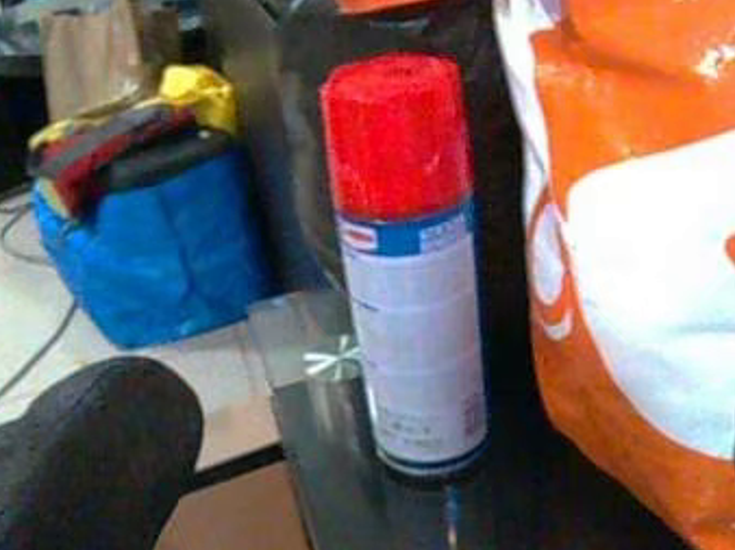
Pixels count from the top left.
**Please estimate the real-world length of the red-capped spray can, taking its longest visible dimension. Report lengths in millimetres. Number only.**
197

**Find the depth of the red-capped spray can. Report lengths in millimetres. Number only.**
372

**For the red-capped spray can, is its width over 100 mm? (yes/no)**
no

